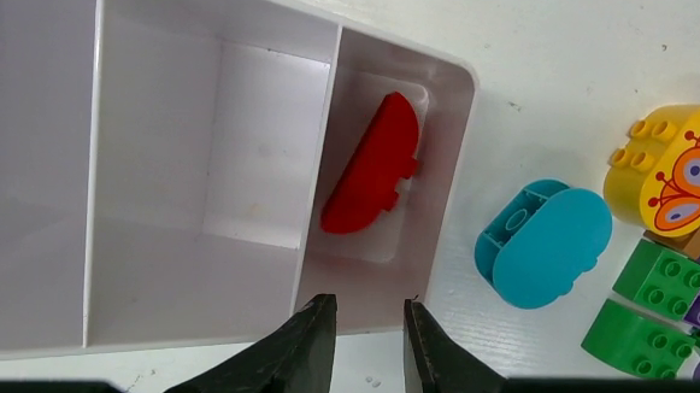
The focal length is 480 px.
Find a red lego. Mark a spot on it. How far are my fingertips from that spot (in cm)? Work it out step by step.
Where the fingertips would meet: pixel (366, 309), depth ~ 14.9 cm
Red lego: pixel (383, 160), depth ~ 19.5 cm
Forward = object depth - fingertip depth = 19.5 - 14.9 = 4.6 cm
Right of the fingertips ~ 0.5 cm
Down from the fingertips ~ -5.6 cm
Distance = sqrt(forward**2 + right**2 + down**2) = sqrt(4.6**2 + 0.5**2 + (-5.6)**2) = 7.3 cm
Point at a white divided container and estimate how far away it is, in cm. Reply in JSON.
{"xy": [188, 110], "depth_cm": 17.3}
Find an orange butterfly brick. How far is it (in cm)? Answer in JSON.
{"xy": [687, 152], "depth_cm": 20.8}
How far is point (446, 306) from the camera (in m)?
0.251
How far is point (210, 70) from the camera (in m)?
0.198
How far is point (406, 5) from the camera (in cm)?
20.8
